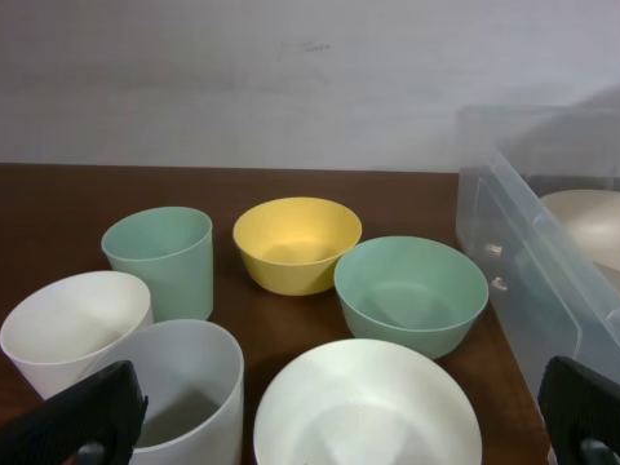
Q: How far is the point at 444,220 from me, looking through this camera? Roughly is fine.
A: 49 centimetres
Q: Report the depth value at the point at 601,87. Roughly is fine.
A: 53 centimetres
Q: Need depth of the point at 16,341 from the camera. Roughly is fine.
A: 26 centimetres
